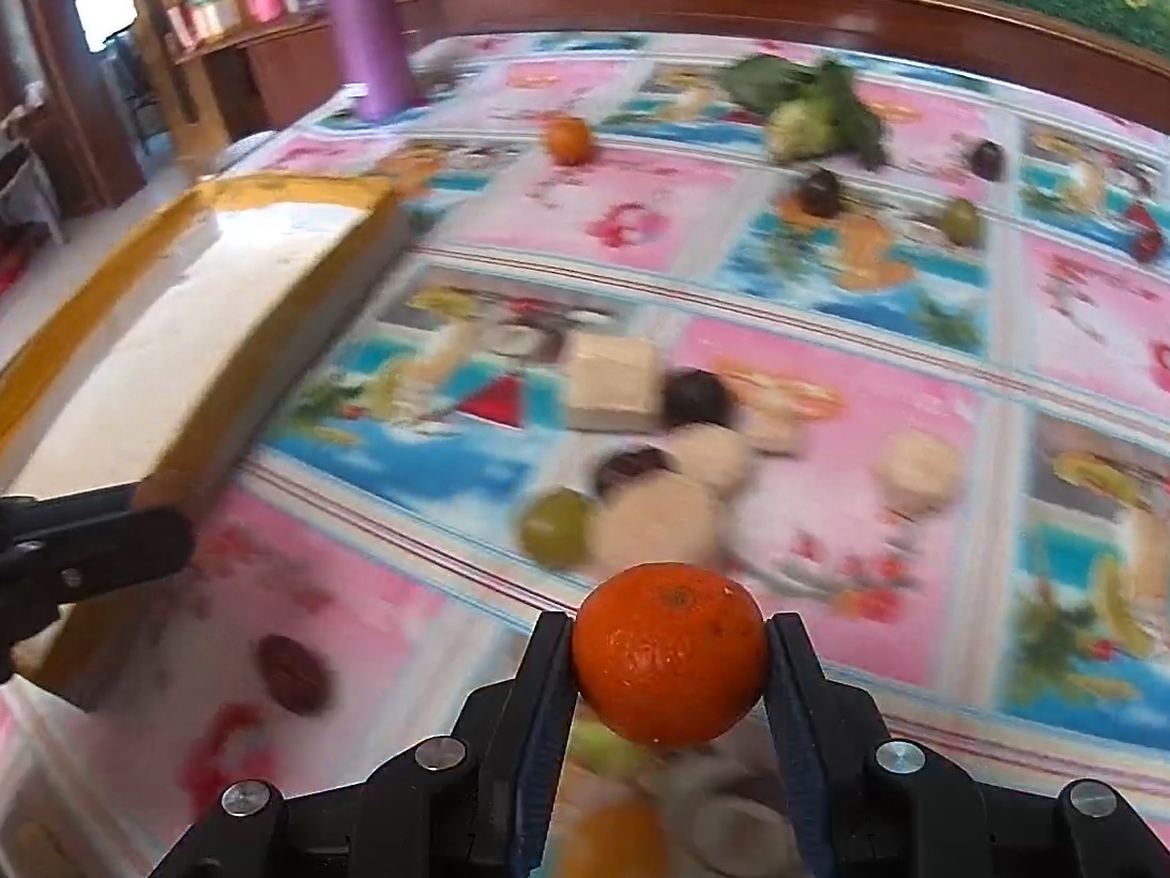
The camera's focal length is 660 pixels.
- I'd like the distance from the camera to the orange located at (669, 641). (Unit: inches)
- 4.1 inches
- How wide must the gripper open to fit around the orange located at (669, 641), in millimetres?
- 33 millimetres
